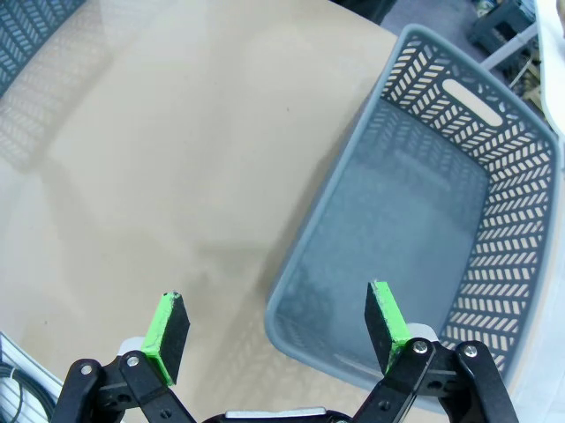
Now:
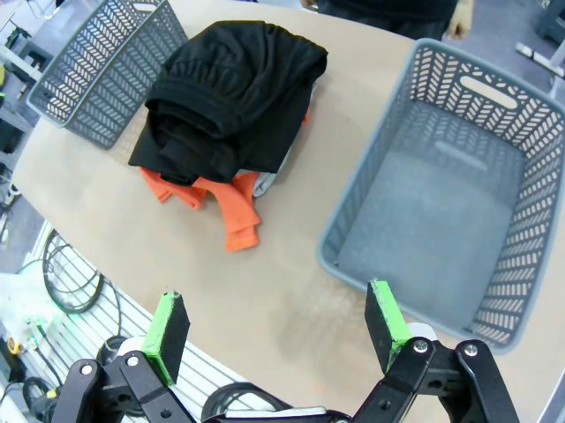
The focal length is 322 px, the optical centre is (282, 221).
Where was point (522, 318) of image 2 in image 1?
[504, 379]
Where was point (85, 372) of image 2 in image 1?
on the gripper
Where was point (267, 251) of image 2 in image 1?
[173, 284]
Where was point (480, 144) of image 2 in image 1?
[444, 159]
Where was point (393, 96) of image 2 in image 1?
[379, 91]
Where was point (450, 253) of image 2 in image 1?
[406, 288]
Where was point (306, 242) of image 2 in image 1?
[226, 273]
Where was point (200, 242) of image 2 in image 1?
[83, 266]
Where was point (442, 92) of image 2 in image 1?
[413, 91]
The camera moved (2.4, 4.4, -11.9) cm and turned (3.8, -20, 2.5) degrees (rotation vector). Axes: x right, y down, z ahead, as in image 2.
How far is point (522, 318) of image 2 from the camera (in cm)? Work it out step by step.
Match in image 1: (504, 379)
Lens distortion: too large to triangulate
Estimated depth ≈ 23.5 cm
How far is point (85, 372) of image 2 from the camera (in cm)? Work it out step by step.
Match in image 1: it moves with the camera, so can't triangulate
Estimated depth ≈ 7.8 cm
